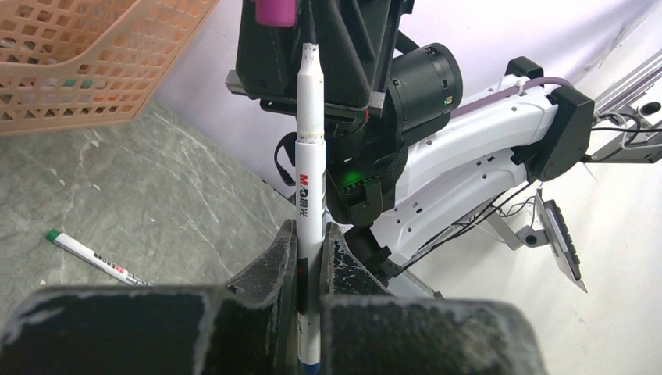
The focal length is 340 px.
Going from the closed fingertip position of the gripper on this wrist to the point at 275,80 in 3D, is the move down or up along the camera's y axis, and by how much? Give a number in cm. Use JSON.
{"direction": "up", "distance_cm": 6.4}

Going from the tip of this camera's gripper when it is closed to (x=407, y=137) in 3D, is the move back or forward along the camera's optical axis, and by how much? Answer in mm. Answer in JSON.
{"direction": "forward", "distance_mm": 125}

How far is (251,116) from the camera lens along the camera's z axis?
2.162ft

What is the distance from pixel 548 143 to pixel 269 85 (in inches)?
12.67

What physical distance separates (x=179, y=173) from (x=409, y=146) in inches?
13.59

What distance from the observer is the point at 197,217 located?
0.454 m

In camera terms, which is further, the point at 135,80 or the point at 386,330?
the point at 135,80

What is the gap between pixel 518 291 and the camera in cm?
125.2

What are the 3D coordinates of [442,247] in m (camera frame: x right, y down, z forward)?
(0.358, 0.184, 1.076)

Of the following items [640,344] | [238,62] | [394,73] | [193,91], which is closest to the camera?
[238,62]

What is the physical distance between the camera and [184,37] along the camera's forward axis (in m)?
0.430

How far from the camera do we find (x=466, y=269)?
44.99 inches

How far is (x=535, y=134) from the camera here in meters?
0.335

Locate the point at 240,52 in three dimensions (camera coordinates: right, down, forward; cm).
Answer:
(-3.5, -5.4, 13.3)

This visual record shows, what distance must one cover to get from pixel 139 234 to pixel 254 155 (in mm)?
357

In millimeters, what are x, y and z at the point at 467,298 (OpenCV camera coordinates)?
(500, 395, 1222)

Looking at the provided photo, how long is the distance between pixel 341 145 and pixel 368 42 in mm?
111

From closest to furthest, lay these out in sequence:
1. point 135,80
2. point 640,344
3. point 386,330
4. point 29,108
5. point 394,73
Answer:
point 386,330 → point 394,73 → point 29,108 → point 135,80 → point 640,344

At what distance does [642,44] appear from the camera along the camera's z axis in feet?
2.331

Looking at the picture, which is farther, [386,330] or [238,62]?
[238,62]

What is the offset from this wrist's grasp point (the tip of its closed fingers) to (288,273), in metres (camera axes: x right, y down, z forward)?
(-0.005, 0.005, -0.061)

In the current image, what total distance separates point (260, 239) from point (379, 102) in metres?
0.403

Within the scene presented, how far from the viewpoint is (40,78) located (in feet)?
1.018

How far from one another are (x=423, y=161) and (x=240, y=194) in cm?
35.4

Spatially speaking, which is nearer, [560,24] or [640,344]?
[560,24]

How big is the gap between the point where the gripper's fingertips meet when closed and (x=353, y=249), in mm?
304

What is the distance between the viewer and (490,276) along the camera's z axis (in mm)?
1185
